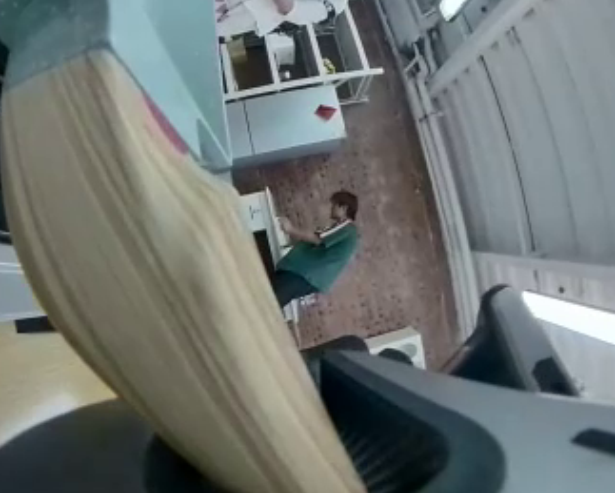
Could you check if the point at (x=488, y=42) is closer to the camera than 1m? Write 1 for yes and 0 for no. 0
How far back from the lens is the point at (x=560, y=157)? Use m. ~1.68m.
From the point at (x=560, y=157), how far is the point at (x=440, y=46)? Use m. ~1.88m.
